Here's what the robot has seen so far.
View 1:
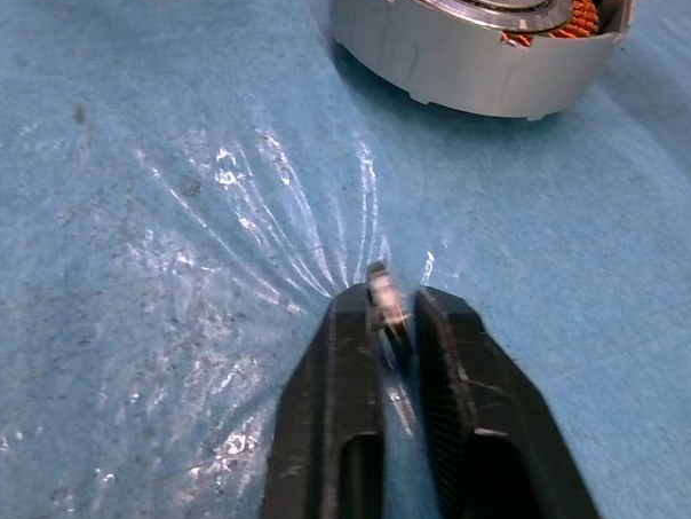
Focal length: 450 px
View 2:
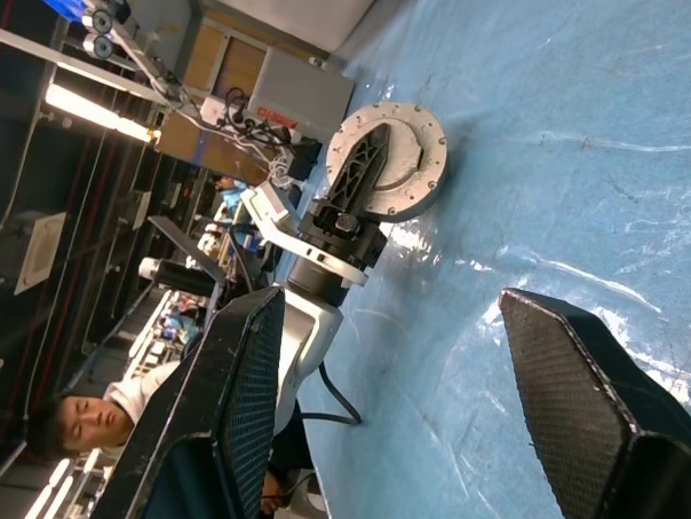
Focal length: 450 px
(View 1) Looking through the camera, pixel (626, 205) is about 13.2 cm away.
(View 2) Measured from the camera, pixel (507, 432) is 20.0 cm away.
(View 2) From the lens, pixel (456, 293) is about 27.9 cm away.
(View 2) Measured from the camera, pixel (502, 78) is 31.4 cm away.
